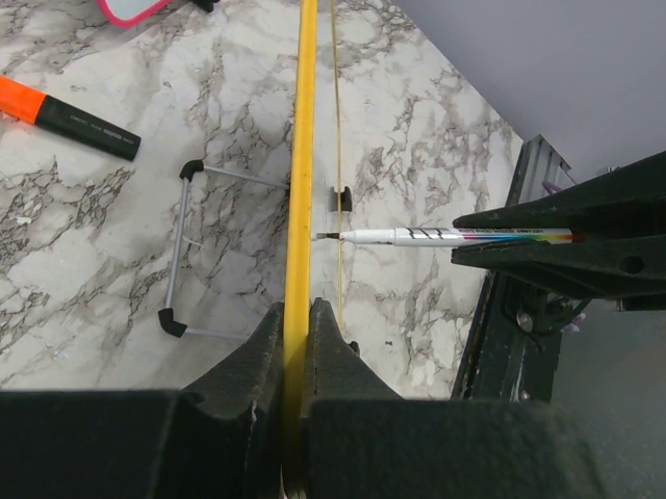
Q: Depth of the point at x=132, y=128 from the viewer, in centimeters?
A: 38.0 centimeters
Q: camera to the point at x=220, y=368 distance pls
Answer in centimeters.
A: 9.0 centimeters
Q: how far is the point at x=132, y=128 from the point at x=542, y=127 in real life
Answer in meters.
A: 0.700 meters
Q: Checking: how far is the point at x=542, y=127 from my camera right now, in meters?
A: 0.807 meters
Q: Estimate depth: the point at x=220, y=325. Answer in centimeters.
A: 35.8 centimeters
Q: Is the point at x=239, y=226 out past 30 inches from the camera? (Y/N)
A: N
